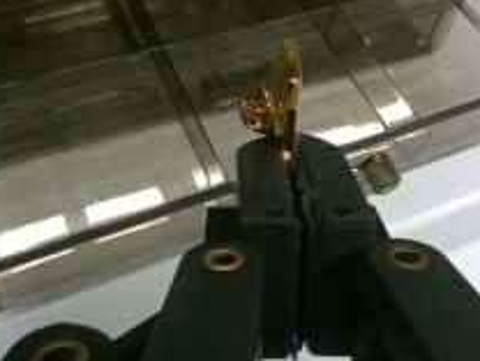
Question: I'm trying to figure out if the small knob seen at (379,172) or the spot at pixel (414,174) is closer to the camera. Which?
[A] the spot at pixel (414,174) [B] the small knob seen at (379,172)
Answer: [B]

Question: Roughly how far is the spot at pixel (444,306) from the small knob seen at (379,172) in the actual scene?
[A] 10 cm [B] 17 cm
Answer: [A]

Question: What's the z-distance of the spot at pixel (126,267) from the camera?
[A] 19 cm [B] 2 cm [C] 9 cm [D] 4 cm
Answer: [A]

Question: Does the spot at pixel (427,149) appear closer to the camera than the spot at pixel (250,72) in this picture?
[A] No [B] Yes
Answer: [B]

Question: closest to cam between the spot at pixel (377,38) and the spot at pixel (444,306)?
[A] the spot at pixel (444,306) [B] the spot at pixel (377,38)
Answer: [A]

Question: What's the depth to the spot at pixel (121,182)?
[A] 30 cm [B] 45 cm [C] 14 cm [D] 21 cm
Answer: [D]

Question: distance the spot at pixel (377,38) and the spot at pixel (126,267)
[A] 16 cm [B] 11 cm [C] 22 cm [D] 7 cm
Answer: [A]

